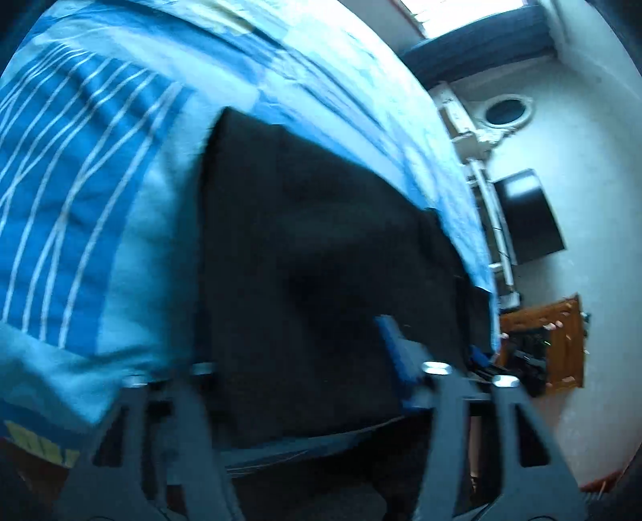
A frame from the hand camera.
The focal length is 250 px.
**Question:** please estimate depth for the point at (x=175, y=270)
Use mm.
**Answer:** About 94 millimeters.

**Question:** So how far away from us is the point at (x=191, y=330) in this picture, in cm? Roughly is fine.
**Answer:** Looks like 9 centimeters.

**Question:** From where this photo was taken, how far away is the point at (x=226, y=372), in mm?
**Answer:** I'd say 74 millimeters.

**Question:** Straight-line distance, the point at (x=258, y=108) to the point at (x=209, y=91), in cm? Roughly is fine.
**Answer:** 4 centimeters

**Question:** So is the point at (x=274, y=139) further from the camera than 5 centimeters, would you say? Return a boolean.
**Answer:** True

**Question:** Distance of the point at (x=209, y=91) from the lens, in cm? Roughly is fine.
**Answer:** Looks like 13 centimeters.

